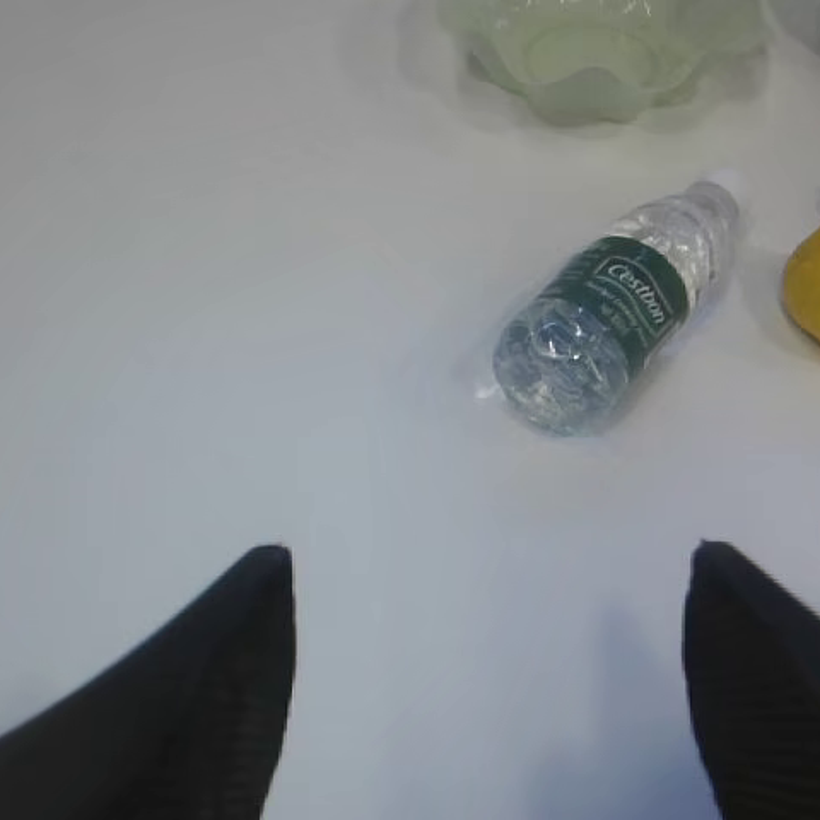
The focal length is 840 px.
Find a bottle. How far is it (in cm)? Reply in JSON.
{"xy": [573, 351], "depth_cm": 36.3}
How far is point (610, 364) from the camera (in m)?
0.36
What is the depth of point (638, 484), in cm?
38.2
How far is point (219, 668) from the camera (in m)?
0.09
